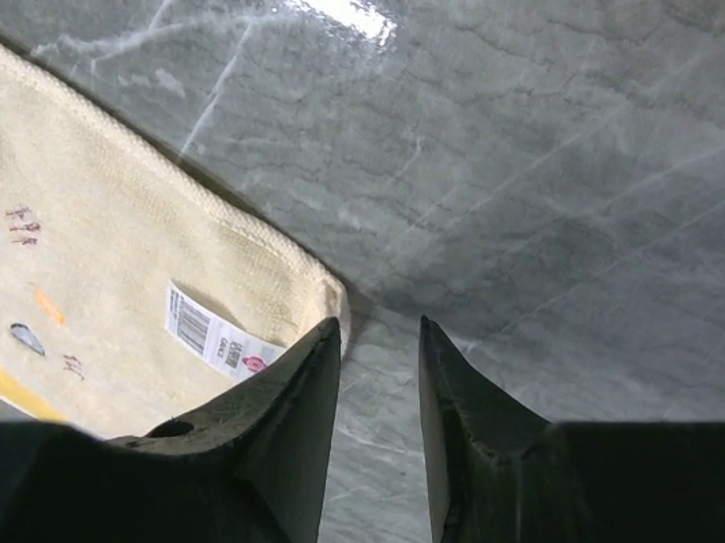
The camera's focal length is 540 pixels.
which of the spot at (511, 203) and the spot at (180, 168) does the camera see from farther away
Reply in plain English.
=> the spot at (180, 168)
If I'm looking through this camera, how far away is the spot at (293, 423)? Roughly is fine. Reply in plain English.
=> Estimated at 9 cm.
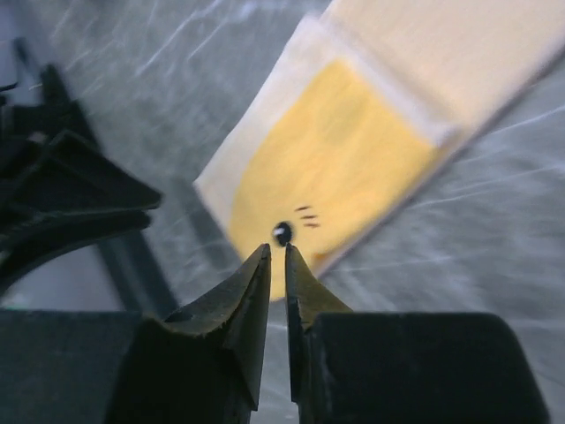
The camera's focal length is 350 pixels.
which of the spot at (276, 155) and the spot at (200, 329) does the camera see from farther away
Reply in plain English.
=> the spot at (276, 155)
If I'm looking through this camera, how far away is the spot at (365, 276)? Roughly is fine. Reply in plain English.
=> Estimated at 24 cm.
